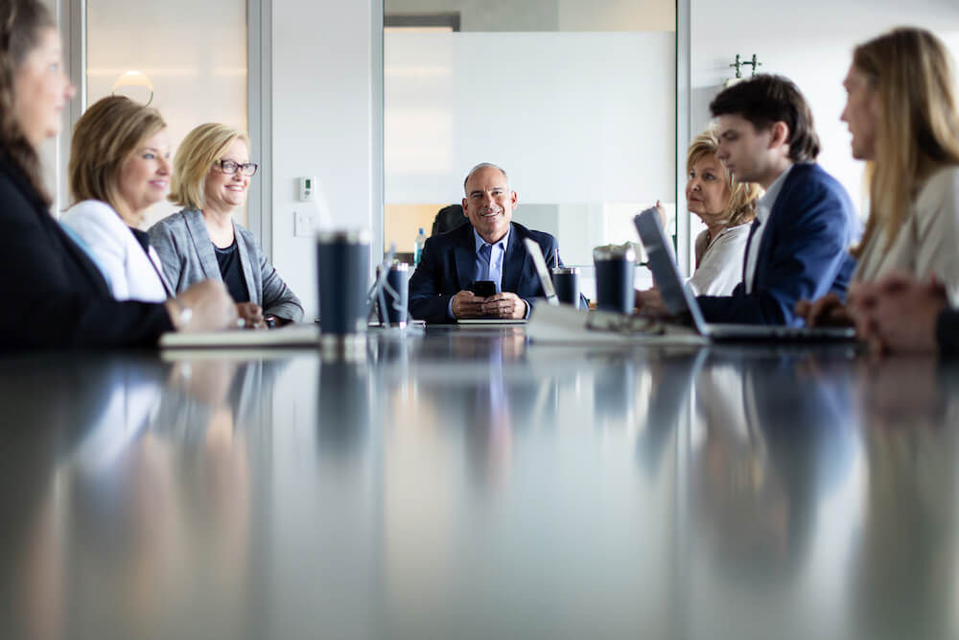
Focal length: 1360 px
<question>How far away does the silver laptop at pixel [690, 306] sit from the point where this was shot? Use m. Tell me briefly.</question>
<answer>I'd estimate 2.06 m.</answer>
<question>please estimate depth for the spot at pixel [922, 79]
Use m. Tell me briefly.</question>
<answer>2.52 m or so.</answer>
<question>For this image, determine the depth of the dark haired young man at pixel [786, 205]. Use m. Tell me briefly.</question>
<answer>It's roughly 2.95 m from the lens.</answer>
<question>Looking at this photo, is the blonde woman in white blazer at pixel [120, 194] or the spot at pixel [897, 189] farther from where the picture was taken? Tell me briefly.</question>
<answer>The blonde woman in white blazer at pixel [120, 194] is the more distant one.</answer>
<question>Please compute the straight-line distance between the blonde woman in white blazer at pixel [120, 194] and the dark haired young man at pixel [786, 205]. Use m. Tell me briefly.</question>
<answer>About 1.50 m, straight-line.</answer>
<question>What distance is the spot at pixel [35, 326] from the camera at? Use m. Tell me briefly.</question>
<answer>It's roughly 2.09 m from the lens.</answer>
